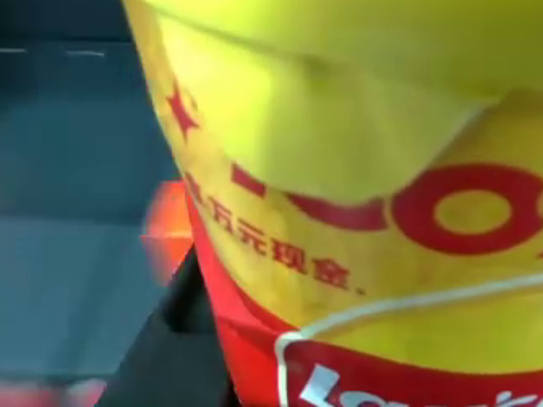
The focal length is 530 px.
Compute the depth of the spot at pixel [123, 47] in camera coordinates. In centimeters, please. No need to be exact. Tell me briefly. Maybe 46 centimeters.
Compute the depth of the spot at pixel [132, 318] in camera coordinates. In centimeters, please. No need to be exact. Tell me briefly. Maybe 34 centimeters.
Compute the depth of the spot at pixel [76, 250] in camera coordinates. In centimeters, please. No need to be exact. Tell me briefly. Maybe 38 centimeters.
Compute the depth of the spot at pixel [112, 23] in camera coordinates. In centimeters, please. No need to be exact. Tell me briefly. Maybe 45 centimeters.
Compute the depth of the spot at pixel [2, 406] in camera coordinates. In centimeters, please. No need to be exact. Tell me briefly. Maybe 33 centimeters.
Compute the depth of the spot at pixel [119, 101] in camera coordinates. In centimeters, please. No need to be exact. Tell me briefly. Maybe 49 centimeters.
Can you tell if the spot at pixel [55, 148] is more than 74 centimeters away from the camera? no
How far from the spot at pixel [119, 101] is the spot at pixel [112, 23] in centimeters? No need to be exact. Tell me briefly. roughly 7 centimeters
